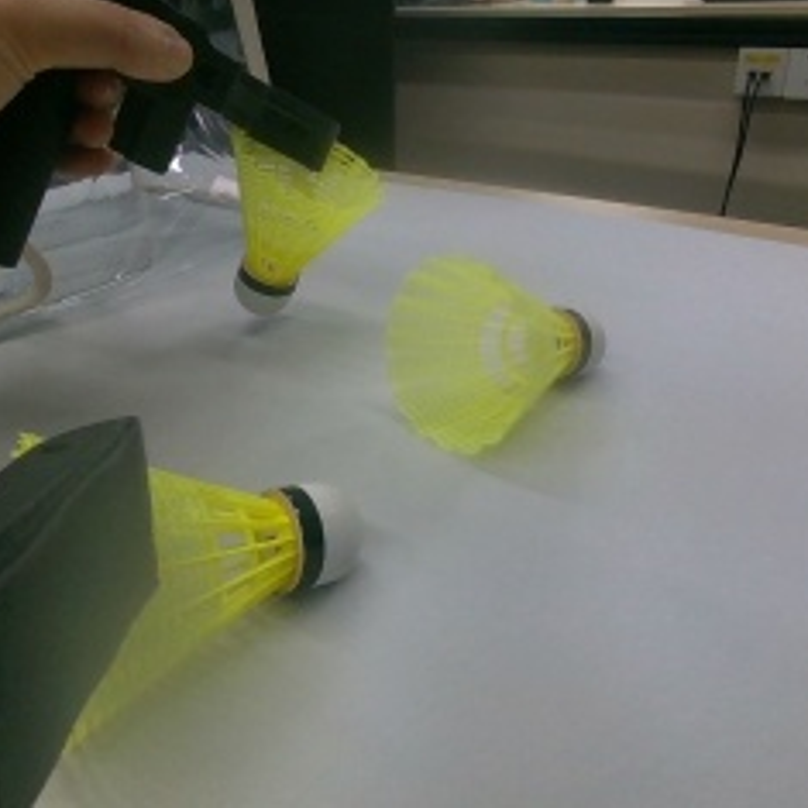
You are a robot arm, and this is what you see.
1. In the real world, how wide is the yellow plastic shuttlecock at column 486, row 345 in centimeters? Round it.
Maybe 6 centimeters.
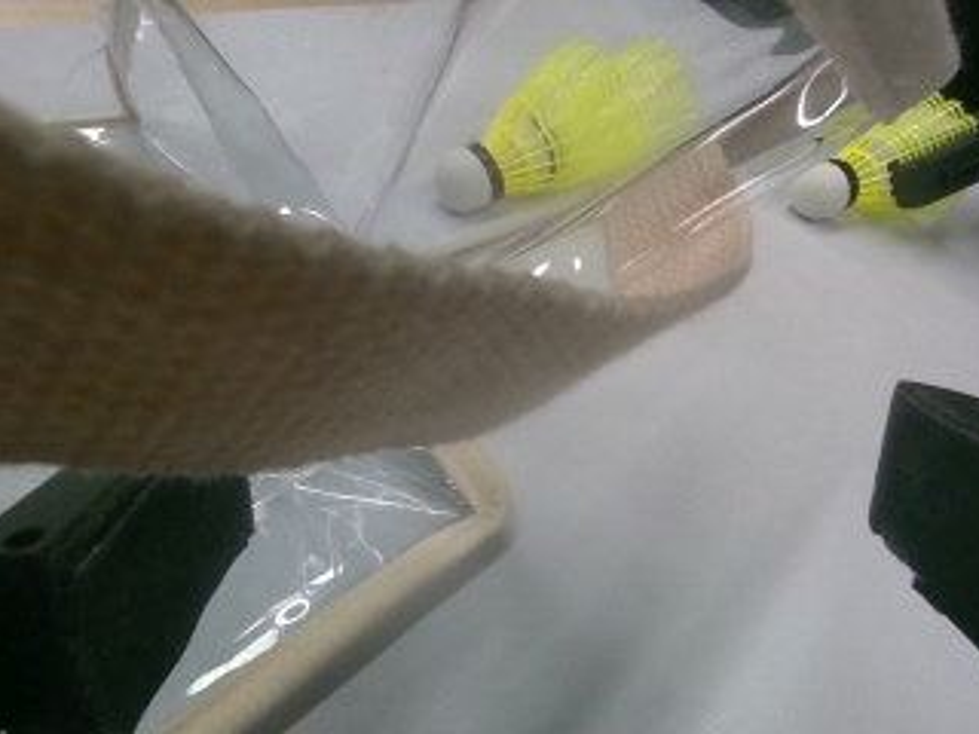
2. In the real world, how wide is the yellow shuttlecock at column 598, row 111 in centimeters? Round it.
Maybe 5 centimeters.
